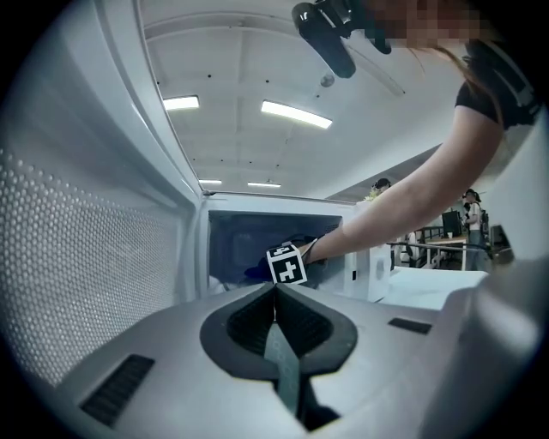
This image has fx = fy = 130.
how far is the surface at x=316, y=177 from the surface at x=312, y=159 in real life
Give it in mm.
621 mm
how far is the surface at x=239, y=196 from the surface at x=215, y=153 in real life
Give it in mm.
4637 mm
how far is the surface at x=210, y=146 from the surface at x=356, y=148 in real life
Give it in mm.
4137 mm
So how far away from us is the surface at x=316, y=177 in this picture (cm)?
436.9 cm
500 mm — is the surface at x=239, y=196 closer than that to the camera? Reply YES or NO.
YES
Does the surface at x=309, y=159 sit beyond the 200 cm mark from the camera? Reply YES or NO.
YES
